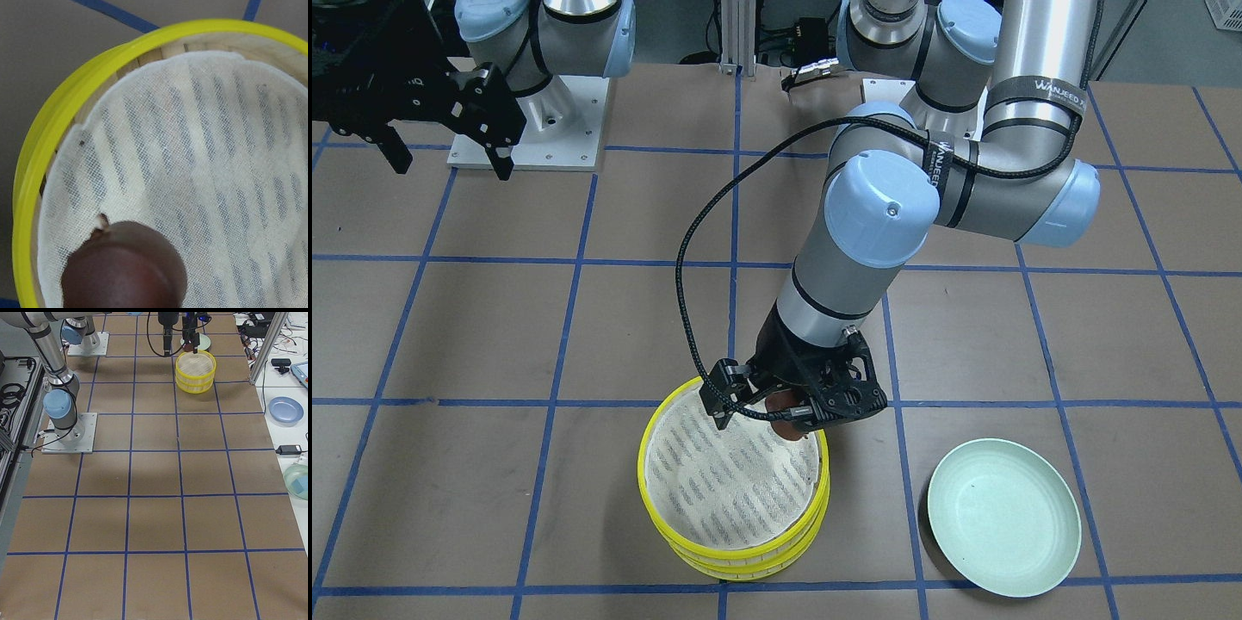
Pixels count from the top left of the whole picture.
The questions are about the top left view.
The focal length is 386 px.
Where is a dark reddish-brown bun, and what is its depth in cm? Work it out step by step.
Location: (123, 284)
Edge pixels: (63, 291), (181, 304)
Size in pixels = √((181 − 63)² + (304 − 291)²) = 119 px
True size ≈ 3.8 cm
Distance = focal length × true size / size in pixels = 386 × 3.8 / 119 = 12.3 cm
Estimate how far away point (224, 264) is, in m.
0.250
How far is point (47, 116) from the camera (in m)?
0.213
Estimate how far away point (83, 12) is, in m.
0.295
